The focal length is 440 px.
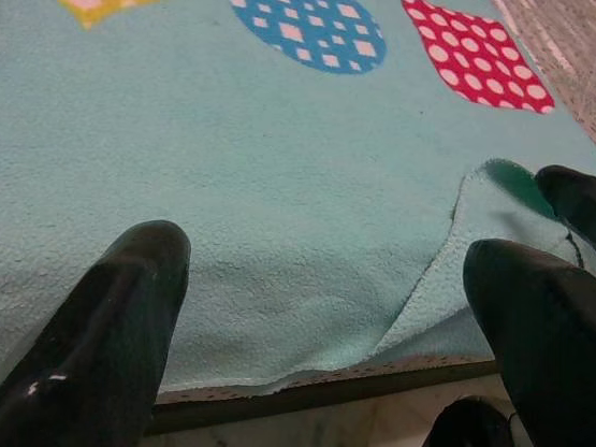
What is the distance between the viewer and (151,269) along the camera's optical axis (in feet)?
0.252

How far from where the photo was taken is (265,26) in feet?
0.994

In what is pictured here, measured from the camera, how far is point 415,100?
32.3cm

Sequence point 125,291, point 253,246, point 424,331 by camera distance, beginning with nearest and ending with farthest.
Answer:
point 125,291 < point 253,246 < point 424,331

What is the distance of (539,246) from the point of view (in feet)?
0.870

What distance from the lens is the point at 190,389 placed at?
0.714ft

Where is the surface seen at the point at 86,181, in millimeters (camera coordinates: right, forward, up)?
(-90, 186, 18)

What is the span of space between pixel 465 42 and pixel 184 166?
330 millimetres

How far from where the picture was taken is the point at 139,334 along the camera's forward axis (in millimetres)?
71

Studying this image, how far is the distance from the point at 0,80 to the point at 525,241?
0.289 m

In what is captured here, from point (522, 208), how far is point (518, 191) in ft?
0.049

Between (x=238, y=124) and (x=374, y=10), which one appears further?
(x=374, y=10)

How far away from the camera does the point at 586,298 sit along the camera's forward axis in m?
0.067

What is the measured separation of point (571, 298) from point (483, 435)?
0.986 feet

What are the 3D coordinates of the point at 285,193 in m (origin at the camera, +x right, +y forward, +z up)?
(-0.006, 0.225, 0.015)

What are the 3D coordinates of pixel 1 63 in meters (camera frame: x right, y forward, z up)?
(-0.136, 0.202, 0.073)

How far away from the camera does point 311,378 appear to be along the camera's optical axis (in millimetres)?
260

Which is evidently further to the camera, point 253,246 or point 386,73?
point 386,73

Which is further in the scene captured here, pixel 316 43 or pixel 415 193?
pixel 316 43

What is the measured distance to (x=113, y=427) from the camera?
0.212ft

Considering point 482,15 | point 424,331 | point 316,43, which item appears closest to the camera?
point 424,331

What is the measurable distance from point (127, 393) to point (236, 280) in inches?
5.03

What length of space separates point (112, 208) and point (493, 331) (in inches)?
6.04
